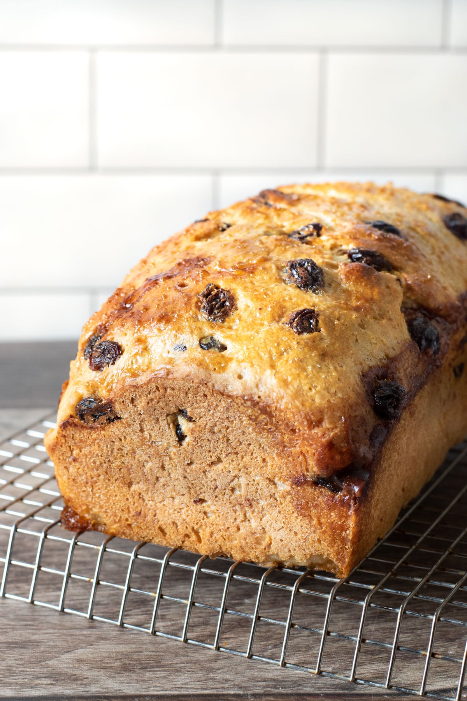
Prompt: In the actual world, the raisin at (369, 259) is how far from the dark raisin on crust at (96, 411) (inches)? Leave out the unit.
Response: 3.6

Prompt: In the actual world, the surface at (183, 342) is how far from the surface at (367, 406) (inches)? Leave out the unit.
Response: 2.1

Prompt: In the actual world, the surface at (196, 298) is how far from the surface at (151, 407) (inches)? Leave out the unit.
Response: 1.3

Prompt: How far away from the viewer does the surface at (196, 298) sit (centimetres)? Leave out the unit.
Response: 34.1

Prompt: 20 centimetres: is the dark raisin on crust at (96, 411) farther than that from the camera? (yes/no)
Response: Yes.

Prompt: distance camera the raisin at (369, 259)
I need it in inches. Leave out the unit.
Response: 14.0

